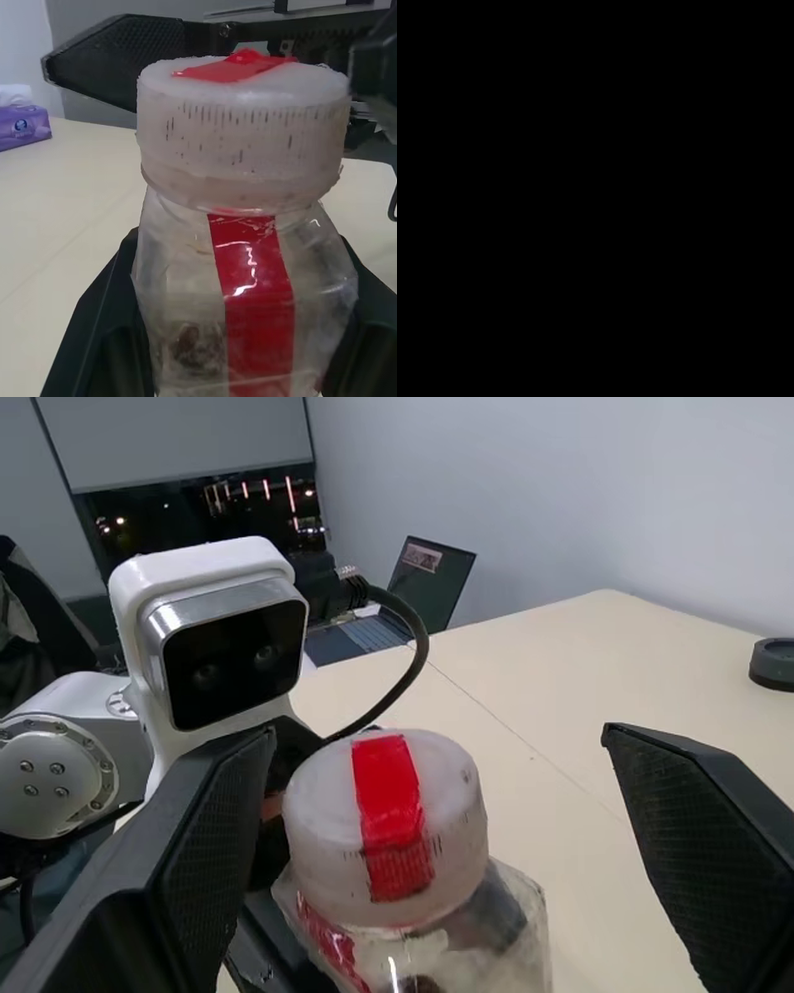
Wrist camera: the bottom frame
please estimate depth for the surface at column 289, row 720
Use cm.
about 17.6cm
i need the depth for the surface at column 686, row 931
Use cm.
about 7.6cm
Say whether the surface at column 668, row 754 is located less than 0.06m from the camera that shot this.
no
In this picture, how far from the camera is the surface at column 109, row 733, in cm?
about 20.2cm
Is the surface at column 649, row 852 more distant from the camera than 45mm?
yes
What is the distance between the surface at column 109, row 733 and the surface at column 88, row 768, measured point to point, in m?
about 0.018m
